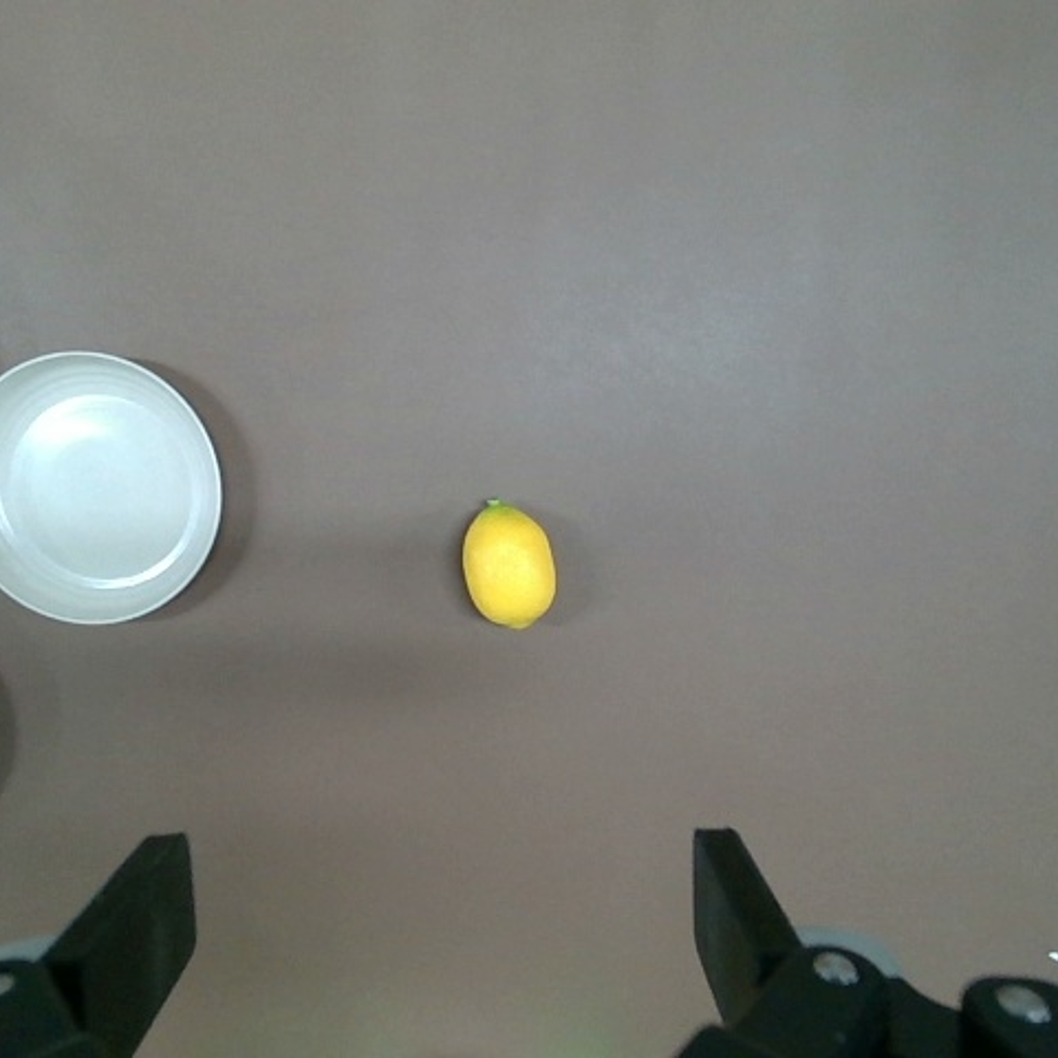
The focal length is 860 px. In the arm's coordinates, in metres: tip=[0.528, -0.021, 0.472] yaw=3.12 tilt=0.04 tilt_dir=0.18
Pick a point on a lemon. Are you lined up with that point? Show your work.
Lemon: at (510, 563)
Where the gripper would land: (502, 543)
Error right in the picture: about 0.005 m
Error up in the picture: about -0.013 m
Picture right, in the arm's axes = (cos(yaw), sin(yaw)) = (cos(3.12), sin(3.12)) = (-1.000, 0.022)
Picture up, in the arm's axes = (-sin(yaw), cos(yaw)) = (-0.022, -1.000)
Move = error right * picture right + error up * picture up = 0.005 * (-1.000, 0.022) + (-0.013) * (-0.022, -1.000) = (-0.005, 0.013) m
Goal = tip + move = (0.528, -0.021) + (-0.005, 0.013) = (0.523, -0.008) m
Length of the move = sqrt((-0.005)^2 + 0.013^2) = 0.014 m
Lined up (within 0.02 m)? 0.014 < 0.02, so yes
